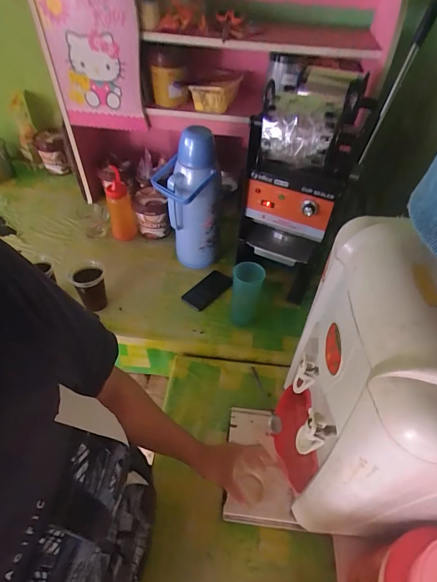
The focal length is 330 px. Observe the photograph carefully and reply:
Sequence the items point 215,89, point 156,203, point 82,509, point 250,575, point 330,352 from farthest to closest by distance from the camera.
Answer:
point 156,203 → point 215,89 → point 250,575 → point 330,352 → point 82,509

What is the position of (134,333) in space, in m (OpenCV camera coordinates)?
(-0.216, 0.110, 0.861)

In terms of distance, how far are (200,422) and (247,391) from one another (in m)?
0.130

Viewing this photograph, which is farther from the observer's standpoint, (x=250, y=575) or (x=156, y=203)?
(x=156, y=203)

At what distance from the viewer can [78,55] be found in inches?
34.61

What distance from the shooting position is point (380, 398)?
297mm

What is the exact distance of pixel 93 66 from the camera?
896 millimetres

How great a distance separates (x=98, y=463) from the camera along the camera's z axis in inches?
10.28

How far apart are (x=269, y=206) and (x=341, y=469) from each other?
58.6 centimetres

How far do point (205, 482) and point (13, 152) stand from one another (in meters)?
1.444

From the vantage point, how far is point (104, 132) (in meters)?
1.114

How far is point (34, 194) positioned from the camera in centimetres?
125.3

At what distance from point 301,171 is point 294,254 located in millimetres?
220

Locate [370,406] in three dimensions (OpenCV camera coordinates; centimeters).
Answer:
(14.5, 11.1, 31.9)

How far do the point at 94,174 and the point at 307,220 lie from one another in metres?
0.809

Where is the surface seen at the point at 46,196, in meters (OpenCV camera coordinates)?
(-0.637, -0.347, 1.233)

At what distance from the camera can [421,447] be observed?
0.906ft

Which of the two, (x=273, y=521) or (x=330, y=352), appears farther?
(x=273, y=521)

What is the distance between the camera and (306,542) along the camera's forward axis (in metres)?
0.596

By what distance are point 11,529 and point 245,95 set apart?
1.223 metres

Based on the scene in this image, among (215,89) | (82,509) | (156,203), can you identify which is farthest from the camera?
(156,203)

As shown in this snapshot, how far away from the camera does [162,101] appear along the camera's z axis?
1.018m

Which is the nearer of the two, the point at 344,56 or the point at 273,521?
the point at 273,521
